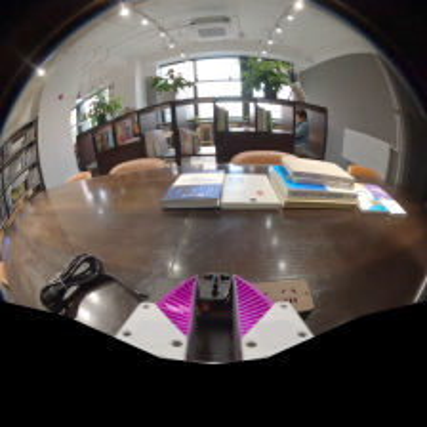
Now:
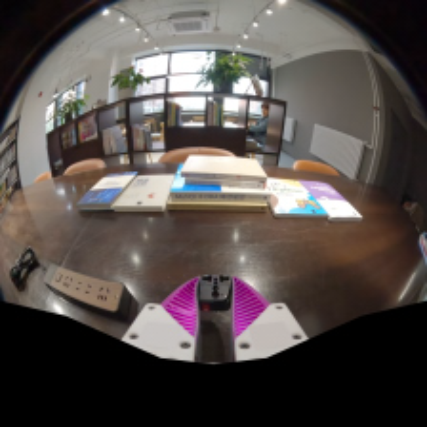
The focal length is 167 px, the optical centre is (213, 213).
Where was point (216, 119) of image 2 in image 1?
[265, 124]
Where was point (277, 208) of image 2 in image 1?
[362, 206]
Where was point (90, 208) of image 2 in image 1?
[185, 205]
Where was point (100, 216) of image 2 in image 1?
[203, 214]
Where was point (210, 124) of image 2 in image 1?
[260, 130]
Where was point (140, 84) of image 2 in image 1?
[180, 88]
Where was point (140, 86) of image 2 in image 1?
[180, 90]
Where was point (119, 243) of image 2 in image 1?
[253, 241]
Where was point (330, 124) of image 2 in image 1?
[359, 128]
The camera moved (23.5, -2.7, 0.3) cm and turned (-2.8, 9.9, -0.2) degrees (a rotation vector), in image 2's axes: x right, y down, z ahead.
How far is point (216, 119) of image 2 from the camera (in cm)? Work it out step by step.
Match in image 1: (265, 124)
Lens distortion: too large to triangulate
Depth by eye: about 141.3 cm
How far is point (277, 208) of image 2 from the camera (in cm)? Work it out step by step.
Match in image 1: (362, 206)
Lens distortion: too large to triangulate
Depth by eye: about 45.4 cm
